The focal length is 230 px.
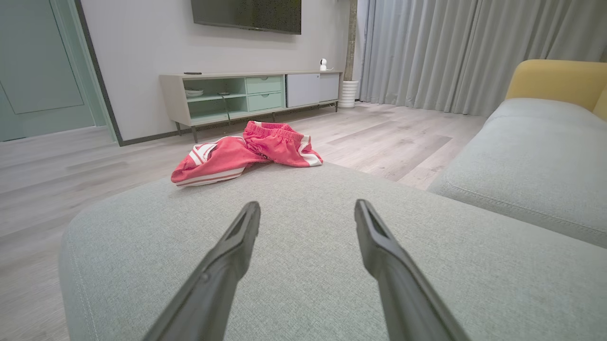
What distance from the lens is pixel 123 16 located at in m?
1.564

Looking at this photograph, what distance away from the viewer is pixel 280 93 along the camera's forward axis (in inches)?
92.20

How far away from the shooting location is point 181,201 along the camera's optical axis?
0.383 m

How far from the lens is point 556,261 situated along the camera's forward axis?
0.811 ft

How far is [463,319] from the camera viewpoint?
19.0 centimetres

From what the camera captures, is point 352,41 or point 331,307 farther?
point 352,41

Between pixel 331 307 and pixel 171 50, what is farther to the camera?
pixel 171 50

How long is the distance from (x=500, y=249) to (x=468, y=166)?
388 millimetres

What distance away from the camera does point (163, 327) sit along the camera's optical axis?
55mm

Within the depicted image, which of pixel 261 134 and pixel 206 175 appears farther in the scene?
pixel 261 134

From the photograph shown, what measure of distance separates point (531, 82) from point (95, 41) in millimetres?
3447

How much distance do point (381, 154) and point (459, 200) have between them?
1.221 m

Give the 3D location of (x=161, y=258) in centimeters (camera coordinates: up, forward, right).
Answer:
(-8.4, 27.7, -17.1)

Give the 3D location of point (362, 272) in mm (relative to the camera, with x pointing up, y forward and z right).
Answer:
(-85, 236, 60)

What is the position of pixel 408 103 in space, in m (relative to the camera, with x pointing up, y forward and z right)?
(1.324, 3.563, 1.602)

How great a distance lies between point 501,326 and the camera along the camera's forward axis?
0.183 m

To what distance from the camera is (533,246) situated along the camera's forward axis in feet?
0.892

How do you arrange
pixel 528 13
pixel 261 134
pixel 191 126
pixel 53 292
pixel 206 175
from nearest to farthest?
1. pixel 206 175
2. pixel 261 134
3. pixel 53 292
4. pixel 191 126
5. pixel 528 13

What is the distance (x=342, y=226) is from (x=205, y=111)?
2065 millimetres

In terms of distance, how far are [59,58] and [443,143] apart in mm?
3562

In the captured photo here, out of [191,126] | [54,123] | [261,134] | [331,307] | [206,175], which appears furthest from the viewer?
[54,123]

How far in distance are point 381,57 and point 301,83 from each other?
190.3 centimetres

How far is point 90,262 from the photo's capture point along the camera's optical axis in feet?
0.960
